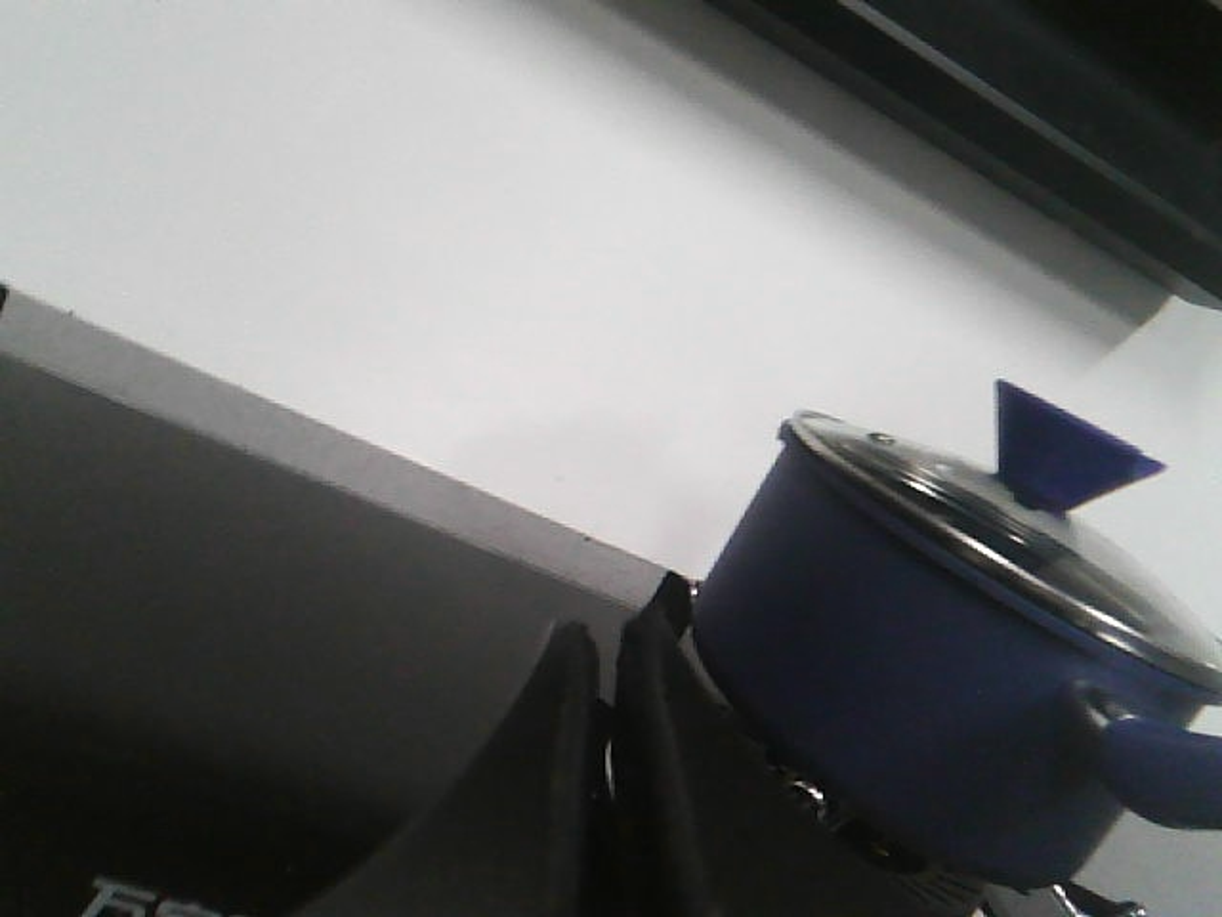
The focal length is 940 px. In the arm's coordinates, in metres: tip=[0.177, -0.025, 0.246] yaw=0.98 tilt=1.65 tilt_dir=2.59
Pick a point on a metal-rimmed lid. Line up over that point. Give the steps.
Metal-rimmed lid: at (1041, 554)
Spot straight below the gripper: below the image
Error right in the image ≈ 0.136 m
Error up in the image ≈ 0.150 m
Image right, in the arm's axes = (cos(yaw), sin(yaw)) = (cos(0.98), sin(0.98)) = (0.557, 0.830)
Image up, in the arm's axes = (-sin(yaw), cos(yaw)) = (-0.830, 0.557)
Move = error right × image right + error up × image up = 0.136 × (0.557, 0.830) + 0.150 × (-0.830, 0.557) = (-0.049, 0.196) m
New position = tip + move = (0.177, -0.025) + (-0.049, 0.196) = (0.128, 0.171) m
Length of the move = √((-0.049)² + 0.196²) = 0.202 m
Lined up already (within 0.02 m)? 0.202 ≥ 0.02, so no
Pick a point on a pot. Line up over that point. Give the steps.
Pot: at (936, 648)
Spot straight below the gripper: below the image
Error right in the image ≈ 0.116 m
Error up in the image ≈ 0.134 m
Image right, in the arm's axes = (cos(yaw), sin(yaw)) = (cos(0.98), sin(0.98)) = (0.557, 0.830)
Image up, in the arm's axes = (-sin(yaw), cos(yaw)) = (-0.830, 0.557)
Move = error right × image right + error up × image up = 0.116 × (0.557, 0.830) + 0.134 × (-0.830, 0.557) = (-0.047, 0.171) m
New position = tip + move = (0.177, -0.025) + (-0.047, 0.171) = (0.130, 0.146) m
Length of the move = √((-0.047)² + 0.171²) = 0.177 m
Lined up already (within 0.02 m)? 0.177 ≥ 0.02, so no
